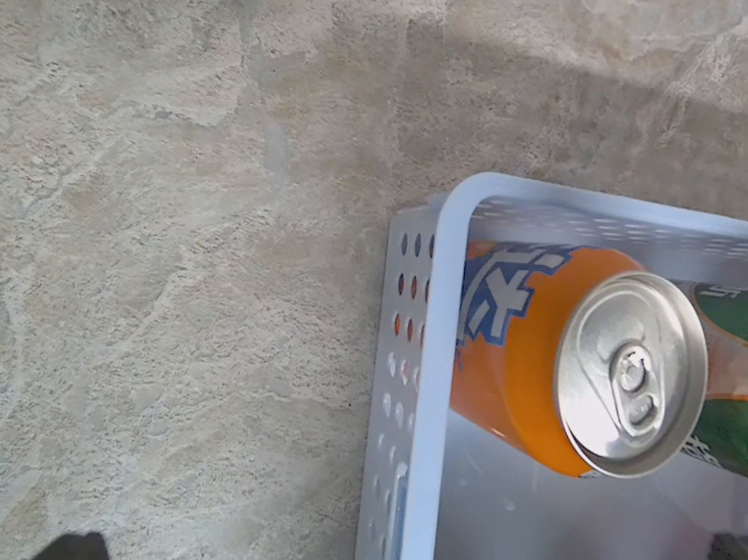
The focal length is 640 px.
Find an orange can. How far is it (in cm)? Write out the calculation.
Location: (580, 342)
Edges: (457, 348), (706, 374)
Apparent size = sqrt((706 - 457)^2 + (374 - 348)^2) = 250 px
True size: about 7.3 cm
Distance = focal length * true size / apparent size = 640 * 7.3 / 250 = 18.7 cm
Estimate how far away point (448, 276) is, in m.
0.196
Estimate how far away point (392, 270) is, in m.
0.263
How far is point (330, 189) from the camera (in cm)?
26.5
